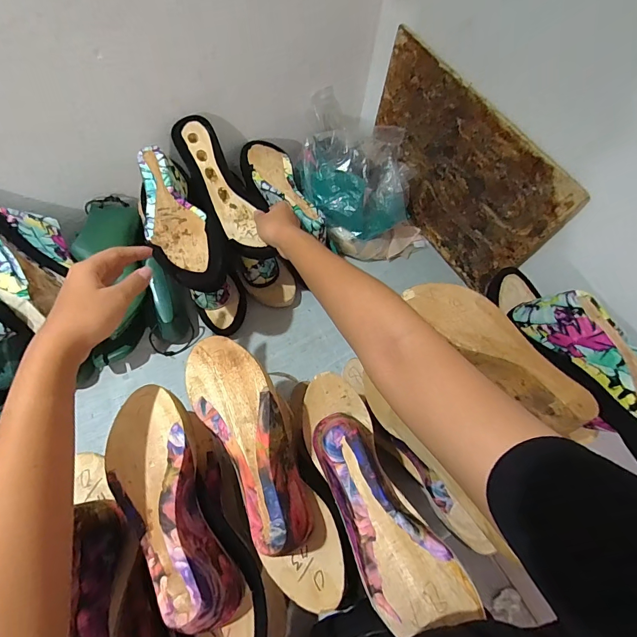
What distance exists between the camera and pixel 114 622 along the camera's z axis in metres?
0.307

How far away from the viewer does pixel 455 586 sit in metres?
0.306

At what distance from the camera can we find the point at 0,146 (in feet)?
1.508

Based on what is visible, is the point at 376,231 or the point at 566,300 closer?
the point at 566,300

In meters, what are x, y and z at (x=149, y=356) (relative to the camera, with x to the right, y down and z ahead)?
(-0.276, 0.062, 0.588)

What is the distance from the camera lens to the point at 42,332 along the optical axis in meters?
0.278

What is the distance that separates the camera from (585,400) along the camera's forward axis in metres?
0.375

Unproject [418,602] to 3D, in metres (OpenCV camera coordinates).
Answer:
(0.082, 0.234, 0.302)

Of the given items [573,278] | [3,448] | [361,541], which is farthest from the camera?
[573,278]

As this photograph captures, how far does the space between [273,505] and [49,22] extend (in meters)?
0.545

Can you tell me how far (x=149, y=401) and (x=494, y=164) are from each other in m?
0.536

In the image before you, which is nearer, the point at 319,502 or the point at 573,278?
the point at 319,502

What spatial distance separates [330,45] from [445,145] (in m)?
0.262

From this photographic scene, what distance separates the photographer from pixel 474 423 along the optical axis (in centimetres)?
23.6

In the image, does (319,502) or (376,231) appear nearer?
(319,502)

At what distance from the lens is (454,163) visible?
1.911 ft

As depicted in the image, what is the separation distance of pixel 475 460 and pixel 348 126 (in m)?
0.732

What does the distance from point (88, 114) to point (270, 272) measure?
1.073 feet

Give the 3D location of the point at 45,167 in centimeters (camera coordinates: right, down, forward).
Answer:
(-38.7, -21.3, 50.7)

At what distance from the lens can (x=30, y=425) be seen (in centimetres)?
24.5

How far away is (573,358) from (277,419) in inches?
13.89

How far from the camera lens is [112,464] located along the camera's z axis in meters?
0.327

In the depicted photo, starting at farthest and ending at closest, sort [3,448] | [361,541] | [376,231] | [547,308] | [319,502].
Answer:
[376,231] > [547,308] > [319,502] > [361,541] > [3,448]
